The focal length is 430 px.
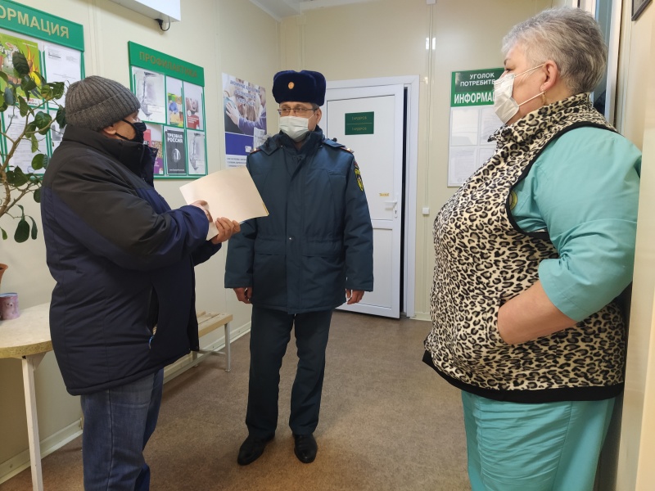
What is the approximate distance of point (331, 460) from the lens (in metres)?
1.90

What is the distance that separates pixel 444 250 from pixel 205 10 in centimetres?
270

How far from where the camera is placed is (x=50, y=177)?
110 centimetres

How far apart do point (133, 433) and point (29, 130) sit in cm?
110

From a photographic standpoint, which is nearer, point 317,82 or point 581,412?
point 581,412

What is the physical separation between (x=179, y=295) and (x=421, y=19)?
10.7 ft

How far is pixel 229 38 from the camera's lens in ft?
10.4

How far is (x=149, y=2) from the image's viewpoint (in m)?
2.28

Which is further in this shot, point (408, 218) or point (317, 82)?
point (408, 218)

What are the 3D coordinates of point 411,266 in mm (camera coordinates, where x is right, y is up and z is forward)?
(746, -186, 3859)

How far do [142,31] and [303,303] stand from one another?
5.95 ft

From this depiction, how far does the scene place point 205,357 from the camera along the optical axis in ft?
9.83

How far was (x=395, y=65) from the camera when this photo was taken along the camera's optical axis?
3.69m

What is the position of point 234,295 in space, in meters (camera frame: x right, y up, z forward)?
(-0.71, -0.38, 3.31)

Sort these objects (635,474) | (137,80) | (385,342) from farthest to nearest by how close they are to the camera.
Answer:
(385,342)
(137,80)
(635,474)

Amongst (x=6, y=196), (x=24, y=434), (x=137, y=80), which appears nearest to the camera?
(x=6, y=196)

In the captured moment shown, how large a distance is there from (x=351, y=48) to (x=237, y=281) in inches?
110

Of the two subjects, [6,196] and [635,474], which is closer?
[635,474]

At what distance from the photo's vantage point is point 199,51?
286 centimetres

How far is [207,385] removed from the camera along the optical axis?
102 inches

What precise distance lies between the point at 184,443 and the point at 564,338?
5.86ft

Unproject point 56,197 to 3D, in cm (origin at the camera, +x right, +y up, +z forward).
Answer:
(-68, 12, 108)

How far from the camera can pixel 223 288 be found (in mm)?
3164
